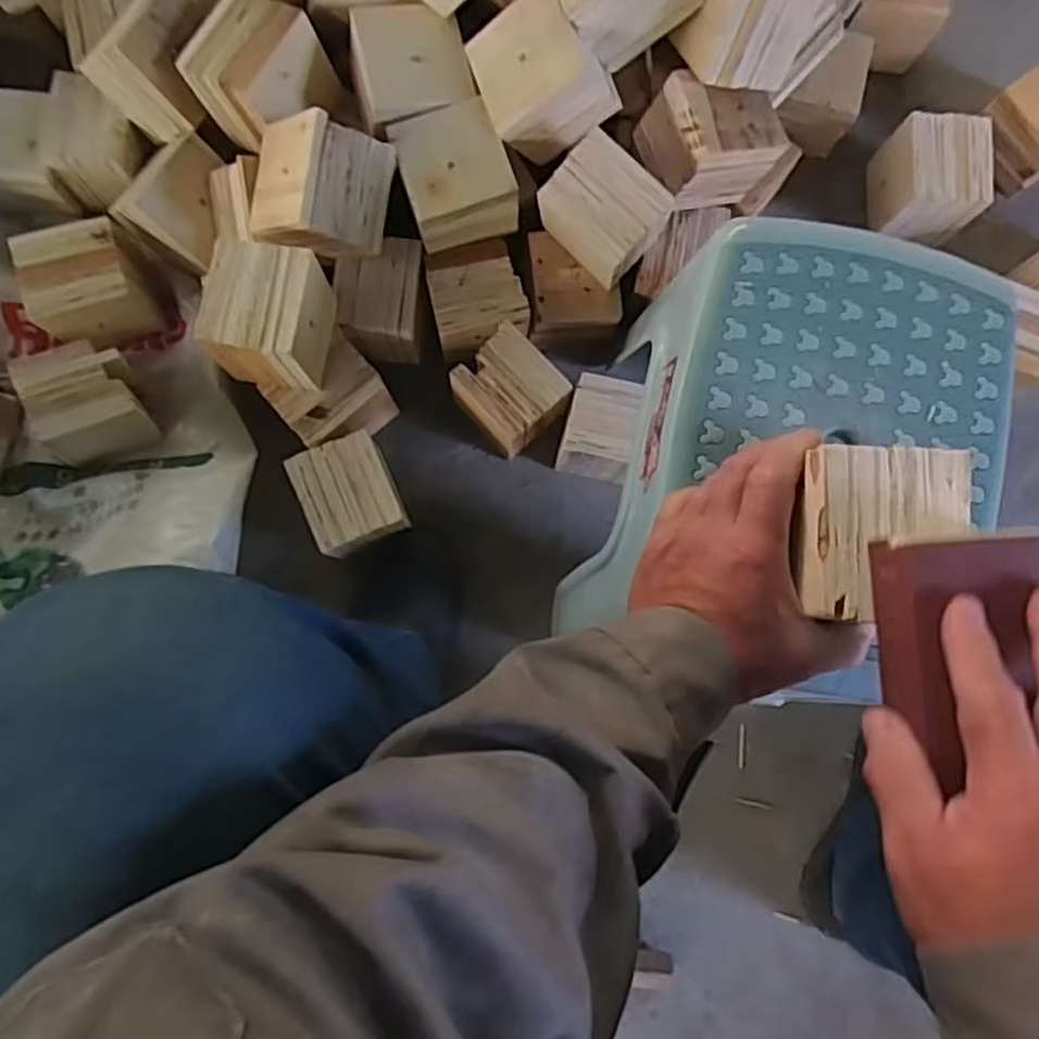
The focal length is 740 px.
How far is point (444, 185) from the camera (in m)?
0.654
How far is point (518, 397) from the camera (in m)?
0.700
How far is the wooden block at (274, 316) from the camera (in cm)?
65.4
